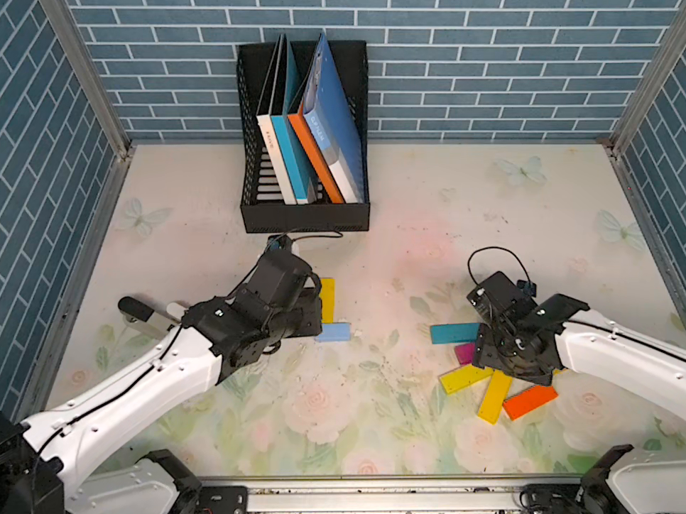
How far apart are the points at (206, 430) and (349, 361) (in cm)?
25.5
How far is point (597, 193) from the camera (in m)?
1.16
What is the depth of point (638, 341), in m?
0.55
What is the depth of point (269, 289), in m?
0.62
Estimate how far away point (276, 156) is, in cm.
91.2
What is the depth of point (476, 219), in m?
1.11
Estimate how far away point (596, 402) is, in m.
0.86
